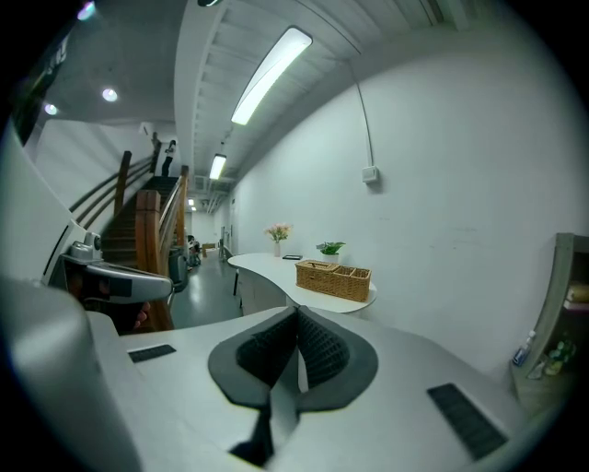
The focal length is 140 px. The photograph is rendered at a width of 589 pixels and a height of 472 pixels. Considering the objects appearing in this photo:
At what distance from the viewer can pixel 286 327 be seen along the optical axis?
0.301 feet

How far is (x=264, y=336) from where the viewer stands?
70mm

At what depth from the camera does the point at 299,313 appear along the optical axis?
0.102 m
